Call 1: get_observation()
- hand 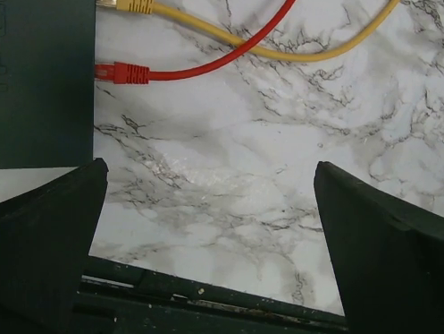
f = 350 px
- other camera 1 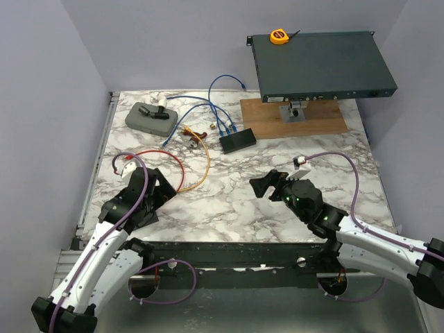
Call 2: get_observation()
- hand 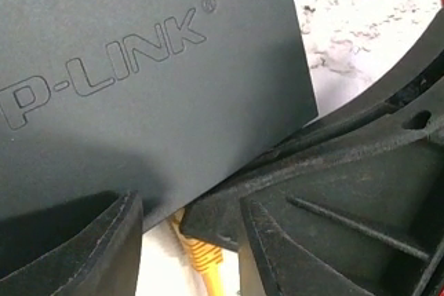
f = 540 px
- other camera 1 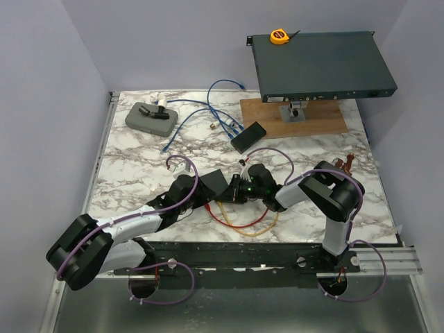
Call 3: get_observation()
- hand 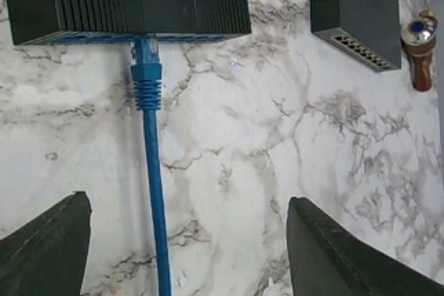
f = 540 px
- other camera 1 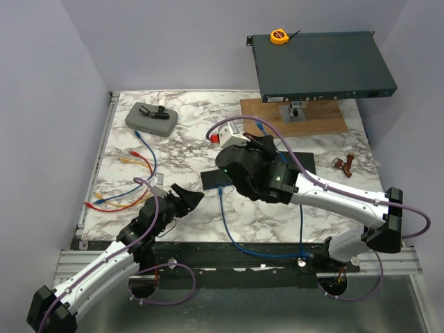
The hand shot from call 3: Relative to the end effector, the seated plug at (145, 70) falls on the left.
